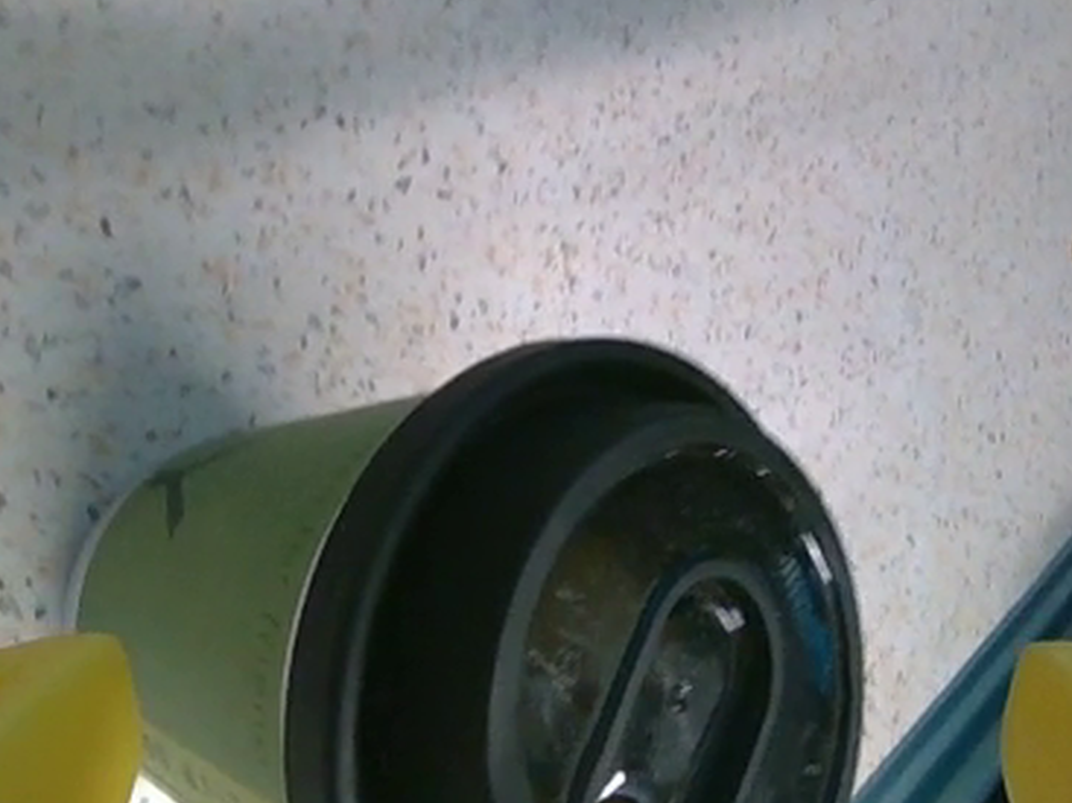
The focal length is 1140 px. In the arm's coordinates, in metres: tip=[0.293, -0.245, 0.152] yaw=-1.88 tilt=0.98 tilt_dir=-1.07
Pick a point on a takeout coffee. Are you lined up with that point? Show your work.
Takeout coffee: at (495, 690)
Going straight down, the gripper lands at: (334, 650)
Error right in the image ≈ 0.009 m
Error up in the image ≈ -0.003 m
Image right, in the arm's axes = (cos(yaw), sin(yaw)) = (cos(-1.88), sin(-1.88)) = (-0.304, -0.953)
Image up, in the arm's axes = (-sin(yaw), cos(yaw)) = (0.953, -0.304)
Move = error right × image right + error up × image up = 0.009 × (-0.304, -0.953) + (-0.003) × (0.953, -0.304) = (-0.006, -0.008) m
Target = tip + move = (0.293, -0.245) + (-0.006, -0.008) = (0.287, -0.253) m
Length of the move = √((-0.006)² + (-0.008)²) = 0.010 m
Lined up (within 0.02 m)? 0.010 < 0.02, so yes
